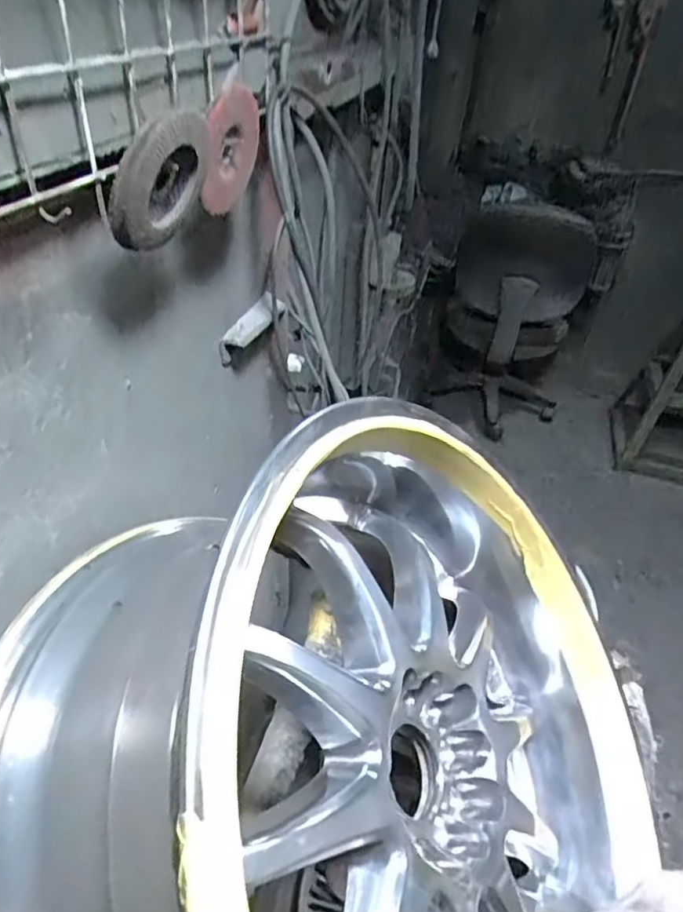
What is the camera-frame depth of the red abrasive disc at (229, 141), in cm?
51.9
